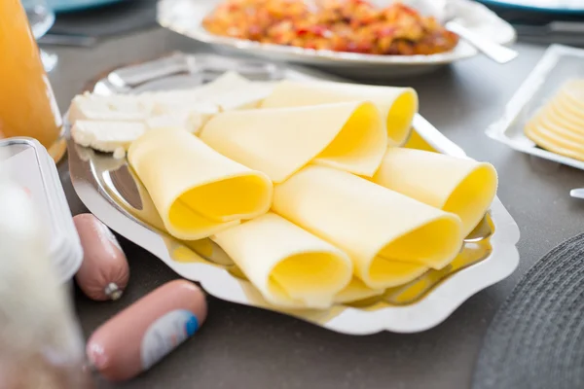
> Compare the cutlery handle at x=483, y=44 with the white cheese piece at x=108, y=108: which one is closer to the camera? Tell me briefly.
The white cheese piece.
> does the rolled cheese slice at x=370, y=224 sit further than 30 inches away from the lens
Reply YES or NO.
NO
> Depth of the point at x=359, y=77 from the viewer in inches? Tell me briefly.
Maybe 29.1 inches.
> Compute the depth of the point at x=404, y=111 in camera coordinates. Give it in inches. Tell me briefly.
It's 23.4 inches away.
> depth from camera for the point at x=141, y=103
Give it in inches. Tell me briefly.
I'd say 24.0 inches.
